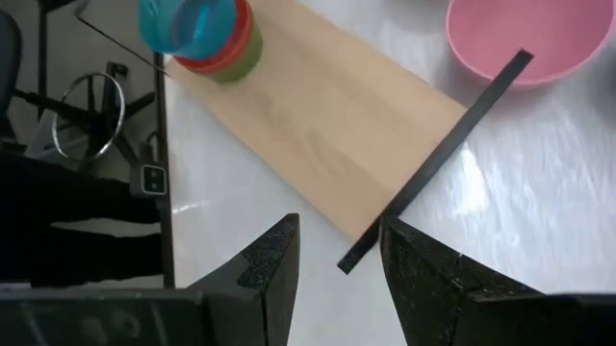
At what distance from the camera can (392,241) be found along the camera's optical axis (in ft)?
0.29

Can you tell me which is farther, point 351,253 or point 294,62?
point 294,62

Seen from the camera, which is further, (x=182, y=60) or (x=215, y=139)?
(x=215, y=139)

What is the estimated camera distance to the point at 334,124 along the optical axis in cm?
39.5

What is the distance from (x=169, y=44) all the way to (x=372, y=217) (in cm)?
30.8

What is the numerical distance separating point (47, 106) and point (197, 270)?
4.547 feet

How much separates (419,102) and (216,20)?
0.838 ft

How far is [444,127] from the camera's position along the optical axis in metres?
0.36

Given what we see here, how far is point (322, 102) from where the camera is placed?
1.323 ft

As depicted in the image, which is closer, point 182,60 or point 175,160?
point 182,60

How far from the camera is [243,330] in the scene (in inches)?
1.86

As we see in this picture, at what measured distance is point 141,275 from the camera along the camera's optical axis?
1.07m

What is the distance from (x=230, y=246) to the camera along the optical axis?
459 millimetres

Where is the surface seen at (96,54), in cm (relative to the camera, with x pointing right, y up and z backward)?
(-123.9, 69.7, -177.6)

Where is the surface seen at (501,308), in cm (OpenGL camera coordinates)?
(3.0, -2.1, -4.8)

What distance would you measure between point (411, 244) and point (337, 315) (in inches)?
14.45

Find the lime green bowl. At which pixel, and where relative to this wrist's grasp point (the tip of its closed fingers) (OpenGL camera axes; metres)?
(236, 66), offset (-0.108, 0.160, -0.297)

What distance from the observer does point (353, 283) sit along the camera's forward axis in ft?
1.33
